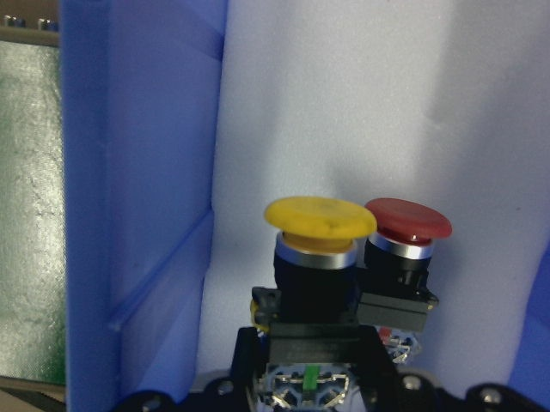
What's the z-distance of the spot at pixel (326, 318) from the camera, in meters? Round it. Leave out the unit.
0.14
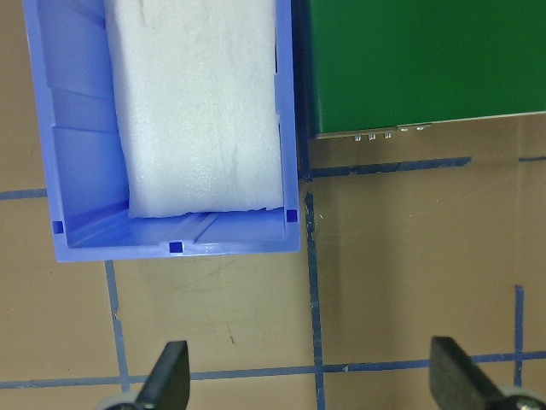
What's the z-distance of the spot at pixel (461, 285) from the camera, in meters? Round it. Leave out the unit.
0.47
